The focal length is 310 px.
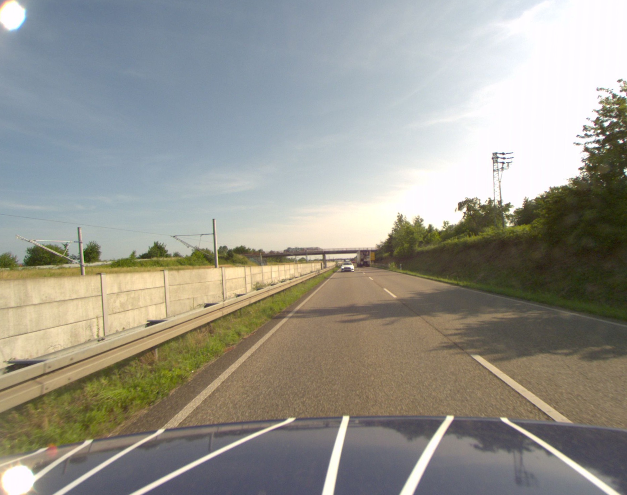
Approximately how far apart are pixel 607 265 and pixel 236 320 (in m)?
14.0

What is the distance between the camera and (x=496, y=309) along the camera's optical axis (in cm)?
894

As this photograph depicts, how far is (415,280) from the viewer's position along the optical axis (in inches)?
865

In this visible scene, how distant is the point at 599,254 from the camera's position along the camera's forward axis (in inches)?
473

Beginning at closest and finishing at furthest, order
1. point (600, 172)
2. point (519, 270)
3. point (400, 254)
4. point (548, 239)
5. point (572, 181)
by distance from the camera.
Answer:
point (600, 172) < point (572, 181) < point (548, 239) < point (519, 270) < point (400, 254)

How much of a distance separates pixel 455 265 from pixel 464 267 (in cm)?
262

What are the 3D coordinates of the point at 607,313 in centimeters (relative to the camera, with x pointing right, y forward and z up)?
(784, 728, -176)

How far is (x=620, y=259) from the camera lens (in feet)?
35.1

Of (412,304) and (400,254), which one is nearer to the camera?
(412,304)

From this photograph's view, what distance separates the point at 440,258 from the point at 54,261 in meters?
67.3

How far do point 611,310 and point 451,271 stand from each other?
18599 millimetres

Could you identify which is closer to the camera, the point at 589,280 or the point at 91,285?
the point at 589,280

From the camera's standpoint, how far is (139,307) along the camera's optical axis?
18.1 metres

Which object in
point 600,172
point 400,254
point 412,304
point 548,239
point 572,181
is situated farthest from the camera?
point 400,254

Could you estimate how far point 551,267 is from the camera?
551 inches

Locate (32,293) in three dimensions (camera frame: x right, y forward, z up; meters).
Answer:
(-10.26, 12.61, -1.75)

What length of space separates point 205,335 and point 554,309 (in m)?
9.46

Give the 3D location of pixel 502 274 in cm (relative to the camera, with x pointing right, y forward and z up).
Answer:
(1154, 1735, -165)

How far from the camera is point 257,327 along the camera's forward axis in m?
7.73

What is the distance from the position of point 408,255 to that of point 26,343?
50.0 metres

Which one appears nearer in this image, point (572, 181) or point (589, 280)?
point (589, 280)

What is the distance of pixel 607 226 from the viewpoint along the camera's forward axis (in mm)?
11355

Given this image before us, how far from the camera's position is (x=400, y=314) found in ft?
29.1
